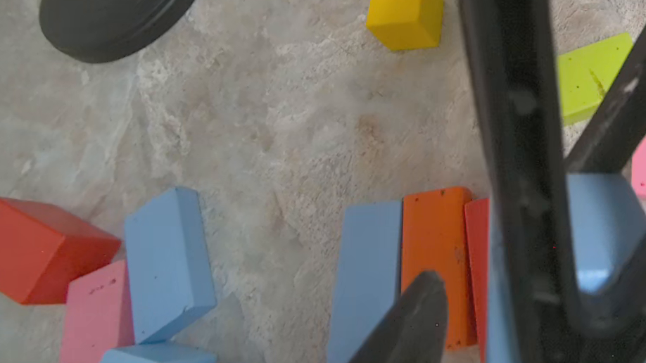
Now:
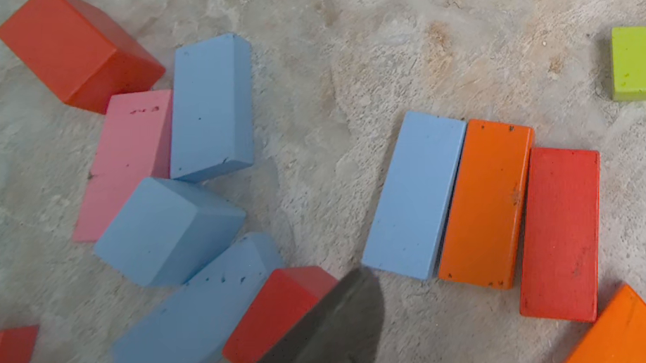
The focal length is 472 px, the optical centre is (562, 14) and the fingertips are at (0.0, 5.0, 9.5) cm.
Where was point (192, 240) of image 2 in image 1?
out of view
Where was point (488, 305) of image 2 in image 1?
out of view
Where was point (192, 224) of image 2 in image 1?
out of view
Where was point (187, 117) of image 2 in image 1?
[144, 280]
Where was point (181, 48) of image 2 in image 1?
[130, 216]
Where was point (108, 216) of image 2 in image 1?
out of view
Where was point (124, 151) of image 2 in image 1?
[87, 333]
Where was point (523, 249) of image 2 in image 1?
[476, 303]
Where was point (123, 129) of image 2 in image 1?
[84, 311]
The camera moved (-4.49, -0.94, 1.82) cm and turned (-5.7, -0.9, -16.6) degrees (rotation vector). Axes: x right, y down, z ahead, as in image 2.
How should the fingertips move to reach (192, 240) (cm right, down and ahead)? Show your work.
Same point in image 1: out of view, so can't triangulate
Depth by eye ~ 18.2 cm
Right of the camera ~ -14.3 cm
Down from the camera ~ 8.1 cm
From the fingertips = (right, down, depth) - fingertips = (-14.3, 8.1, 18.2) - (0.0, 5.0, 9.5) = (-14.3, 3.1, 8.7) cm
If I closed now, would that point be between the fingertips? no
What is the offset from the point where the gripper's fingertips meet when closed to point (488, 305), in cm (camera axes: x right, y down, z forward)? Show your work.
Same point in image 1: out of view, so can't triangulate
Depth by eye ~ 18.8 cm
Right of the camera ~ -2.9 cm
Down from the camera ~ 10.8 cm
From the fingertips = (right, down, depth) - fingertips = (-2.9, 10.8, 18.8) - (0.0, 5.0, 9.5) = (-2.9, 5.8, 9.3) cm
If I closed now, would that point be between the fingertips? no
